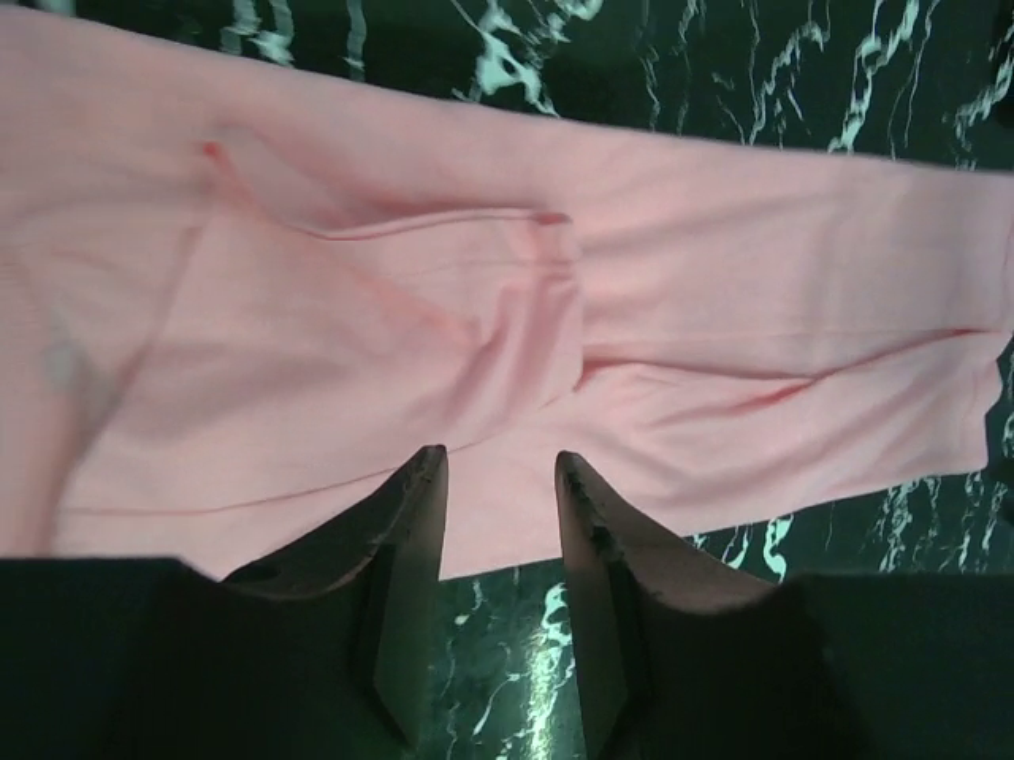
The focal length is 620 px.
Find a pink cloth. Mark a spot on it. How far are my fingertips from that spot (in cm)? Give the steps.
Where the fingertips would meet: pixel (501, 466), depth ≈ 14.9 cm
Pink cloth: pixel (279, 277), depth ≈ 23.7 cm
Forward = object depth - fingertip depth = 23.7 - 14.9 = 8.8 cm
Right of the fingertips ≈ -8.6 cm
Down from the fingertips ≈ -6.1 cm
Straight-line distance = sqrt(forward^2 + right^2 + down^2) = sqrt(8.8^2 + (-8.6)^2 + (-6.1)^2) = 13.7 cm
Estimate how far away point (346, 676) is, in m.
0.066
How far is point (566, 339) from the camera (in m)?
0.292
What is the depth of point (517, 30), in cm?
25.8
